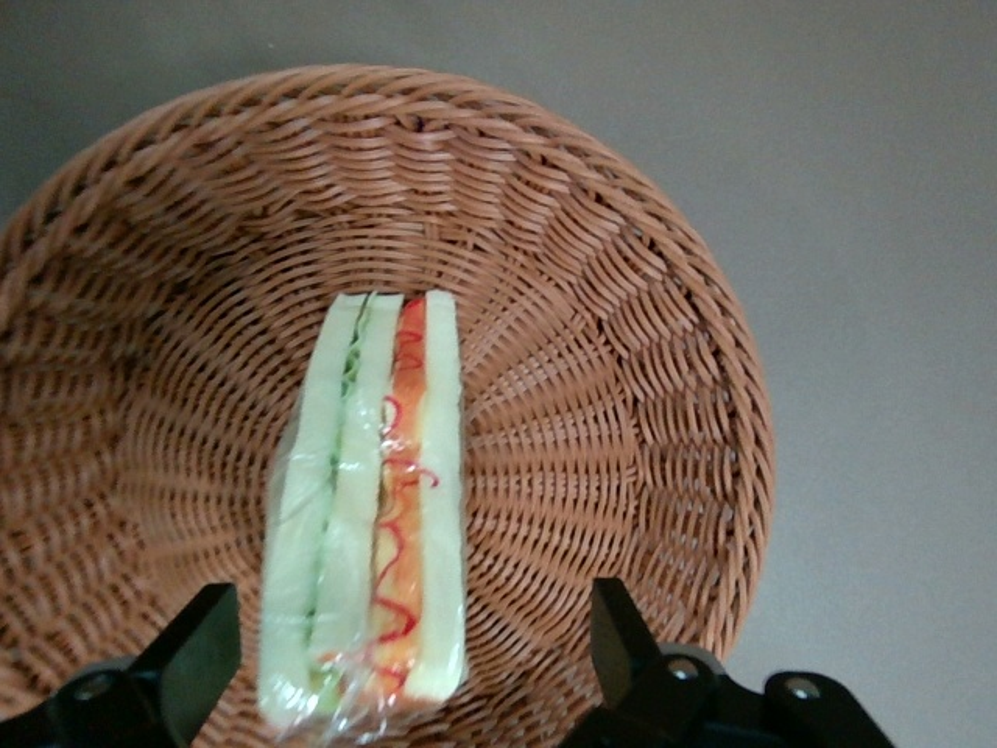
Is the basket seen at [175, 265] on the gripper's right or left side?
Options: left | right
left
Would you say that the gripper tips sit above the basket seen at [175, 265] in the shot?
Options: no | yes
no
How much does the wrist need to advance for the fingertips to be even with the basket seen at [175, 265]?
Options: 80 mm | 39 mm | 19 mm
80 mm
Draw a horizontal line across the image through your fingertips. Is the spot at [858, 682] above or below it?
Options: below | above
below
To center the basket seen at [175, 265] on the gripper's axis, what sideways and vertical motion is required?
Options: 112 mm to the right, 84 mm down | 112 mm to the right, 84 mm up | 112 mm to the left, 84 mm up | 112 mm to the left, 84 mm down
112 mm to the left, 84 mm up
